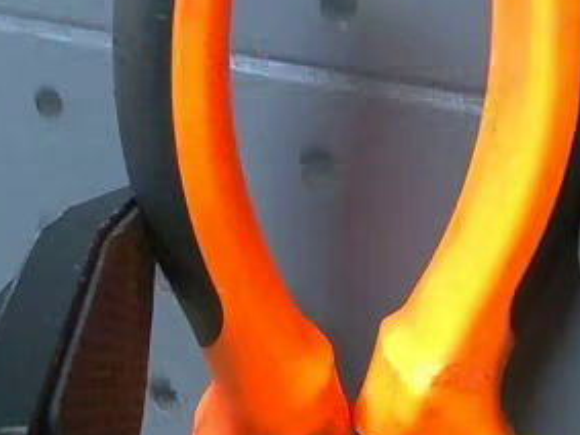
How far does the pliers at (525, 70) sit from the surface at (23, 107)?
about 86 mm
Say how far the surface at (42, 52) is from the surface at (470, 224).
about 77 mm
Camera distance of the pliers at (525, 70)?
about 89 mm
